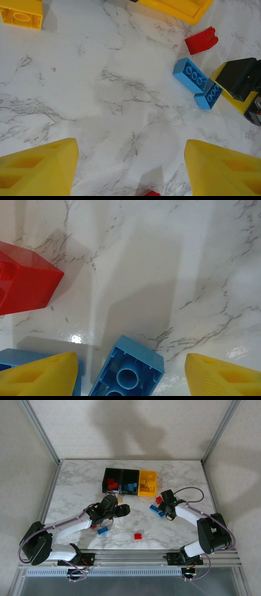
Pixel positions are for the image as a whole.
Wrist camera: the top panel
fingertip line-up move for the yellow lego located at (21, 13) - left: 10cm and up: 7cm
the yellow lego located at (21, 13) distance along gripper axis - 9cm
